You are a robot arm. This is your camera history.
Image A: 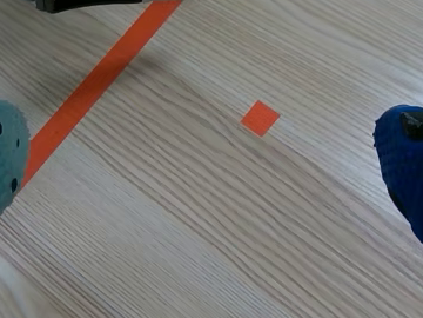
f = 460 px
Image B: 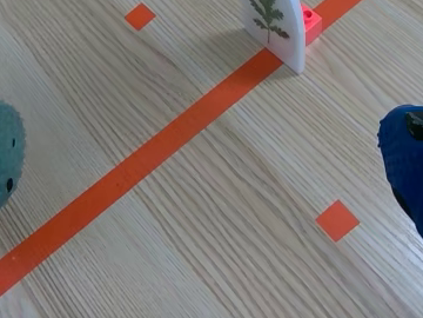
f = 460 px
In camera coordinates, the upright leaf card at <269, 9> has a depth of 284 mm.
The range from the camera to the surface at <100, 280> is 299 mm.
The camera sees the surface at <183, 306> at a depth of 286 mm.
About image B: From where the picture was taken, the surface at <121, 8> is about 372 mm away.
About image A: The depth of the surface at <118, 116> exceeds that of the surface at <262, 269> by 45 mm.
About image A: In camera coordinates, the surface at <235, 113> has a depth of 316 mm.
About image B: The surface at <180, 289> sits 289 mm from the camera.
